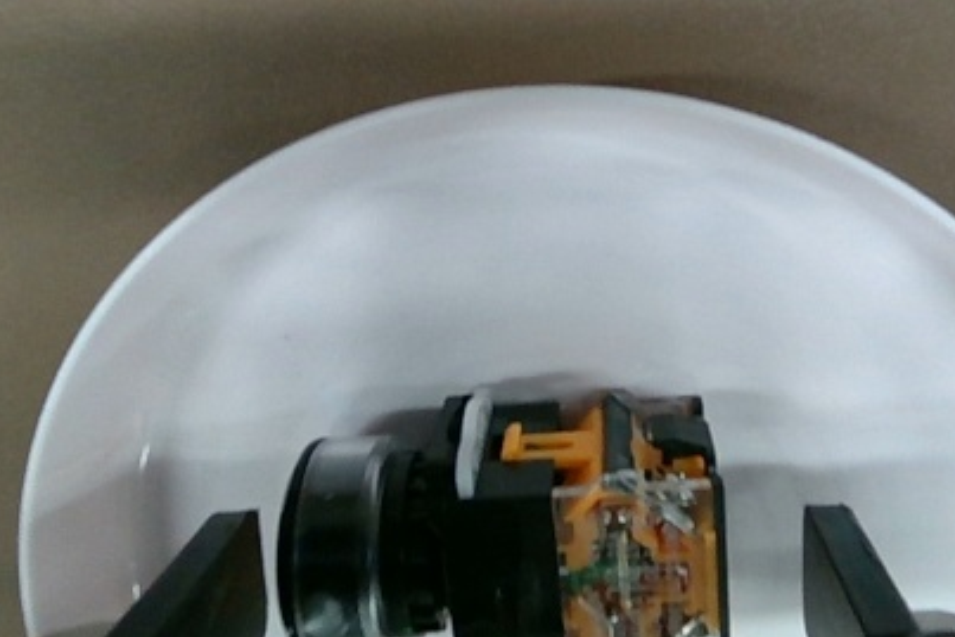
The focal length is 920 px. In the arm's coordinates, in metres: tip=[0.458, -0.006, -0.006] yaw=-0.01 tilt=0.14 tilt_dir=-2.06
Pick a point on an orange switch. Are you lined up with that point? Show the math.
Orange switch: at (517, 529)
Spot straight below the gripper: (532, 524)
Offset right in the image ≈ 0.001 m
Offset up in the image ≈ 0.017 m
Image right, in the arm's axes = (cos(yaw), sin(yaw)) = (cos(-0.01), sin(-0.01)) = (1.000, -0.010)
Image up, in the arm's axes = (-sin(yaw), cos(yaw)) = (0.010, 1.000)
Move = offset right · image right + offset up · image up = 0.001 · (1.000, -0.010) + 0.017 · (0.010, 1.000) = (0.001, 0.017) m
Goal = tip + move = (0.458, -0.006) + (0.001, 0.017) = (0.459, 0.011) m
Length of the move = √(0.001² + 0.017²) = 0.017 m
Lined up (within 0.02 m)? 0.017 < 0.02, so yes
